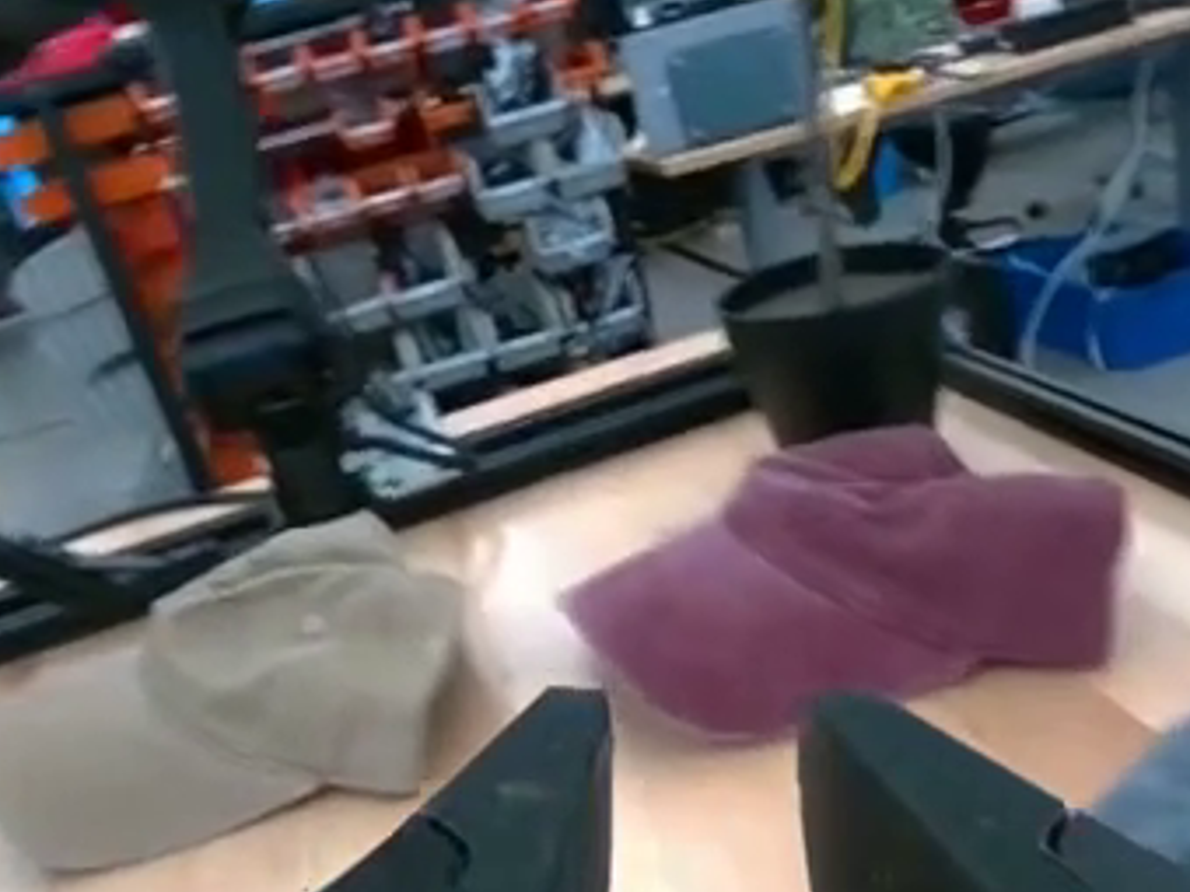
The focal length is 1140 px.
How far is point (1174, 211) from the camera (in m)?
2.893
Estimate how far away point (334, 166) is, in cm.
208.9
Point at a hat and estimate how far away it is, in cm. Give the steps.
Pixel: (887, 568)
Edges: (581, 633), (1122, 515)
Span in pixels = √((1122 − 581)² + (633 − 515)²) = 554 px
Real span ≈ 19.4 cm
Depth = focal length × real span / span in pixels = 1140 × 19.4 / 554 = 39.9 cm
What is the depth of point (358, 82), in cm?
200.9
